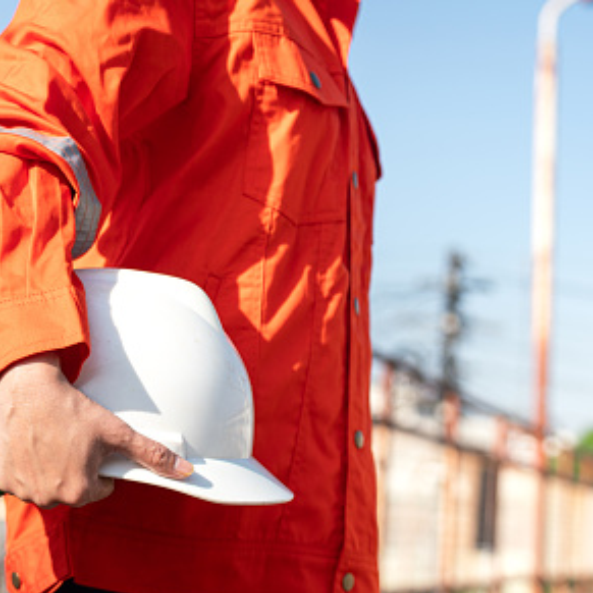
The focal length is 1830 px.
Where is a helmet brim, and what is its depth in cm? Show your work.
Position in the image: (210, 479)
Edges: (100, 469), (292, 494)
Apparent span = sqrt((292 - 100)^2 + (494 - 469)^2) = 194 px
Real span: about 15.2 cm
Depth = focal length * real span / apparent span = 1830 * 15.2 / 194 = 143.4 cm
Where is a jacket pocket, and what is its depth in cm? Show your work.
Position in the image: (298, 133)
Edges: (286, 37), (306, 221)
Apparent span = sqrt((306 - 286)^2 + (221 - 37)^2) = 185 px
Real span: about 17.0 cm
Depth = focal length * real span / apparent span = 1830 * 17.0 / 185 = 168.2 cm
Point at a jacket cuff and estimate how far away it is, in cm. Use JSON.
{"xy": [27, 335], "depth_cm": 138.6}
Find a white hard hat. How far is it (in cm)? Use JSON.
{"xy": [147, 388], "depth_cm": 144.7}
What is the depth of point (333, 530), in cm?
168.1
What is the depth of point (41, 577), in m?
1.560
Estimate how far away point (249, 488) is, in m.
1.452
